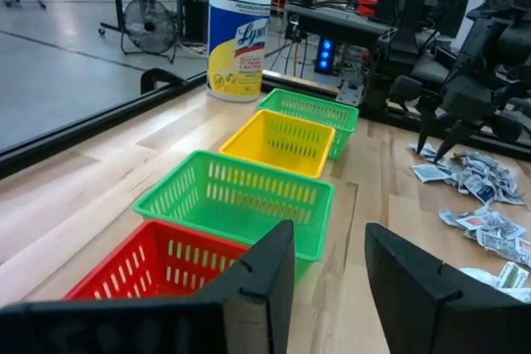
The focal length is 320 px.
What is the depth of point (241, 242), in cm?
23.5
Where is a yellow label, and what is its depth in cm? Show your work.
Pixel: (236, 49)
Edge pixels: (209, 48), (263, 51)
Span in the image = sqrt((263 - 209)**2 + (51 - 48)**2) = 54 px
Real span ~ 9.9 cm
Depth = focal length * real span / span in the image = 320 * 9.9 / 54 = 58.7 cm
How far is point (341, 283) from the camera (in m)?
0.294
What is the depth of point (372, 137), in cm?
60.7
